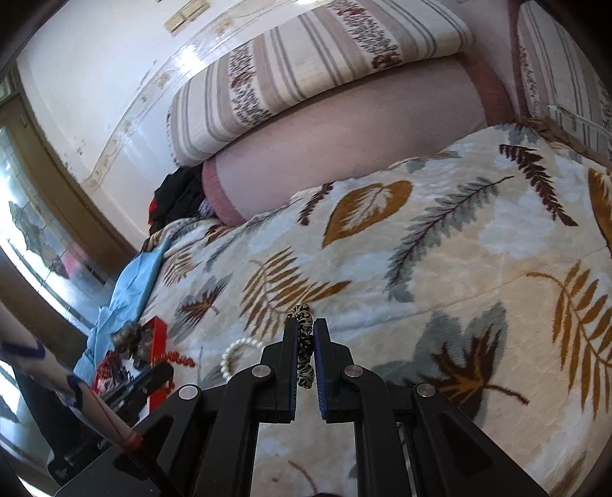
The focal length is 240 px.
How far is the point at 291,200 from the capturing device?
506 millimetres

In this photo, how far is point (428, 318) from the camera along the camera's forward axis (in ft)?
0.596

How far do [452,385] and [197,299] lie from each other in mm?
404

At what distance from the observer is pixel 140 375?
0.164 metres

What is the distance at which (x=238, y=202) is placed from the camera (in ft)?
1.809

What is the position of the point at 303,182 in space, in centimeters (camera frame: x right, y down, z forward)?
(0.4, -17.5, 48.4)

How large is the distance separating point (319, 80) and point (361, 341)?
40.8 cm

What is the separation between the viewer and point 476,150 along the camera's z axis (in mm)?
283

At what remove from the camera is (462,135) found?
330 mm

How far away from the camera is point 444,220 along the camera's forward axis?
23.8 cm

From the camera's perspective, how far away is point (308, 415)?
0.176m

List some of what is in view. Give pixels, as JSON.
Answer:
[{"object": "pearl bracelet", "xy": [239, 354]}]

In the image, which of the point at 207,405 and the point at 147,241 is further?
the point at 147,241

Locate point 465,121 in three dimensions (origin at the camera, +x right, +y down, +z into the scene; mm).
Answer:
(318, -278, 311)

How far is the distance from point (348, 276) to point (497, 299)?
0.532 ft

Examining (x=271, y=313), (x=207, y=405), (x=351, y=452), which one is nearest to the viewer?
(x=207, y=405)

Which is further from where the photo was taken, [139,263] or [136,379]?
[139,263]

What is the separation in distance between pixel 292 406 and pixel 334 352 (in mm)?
31
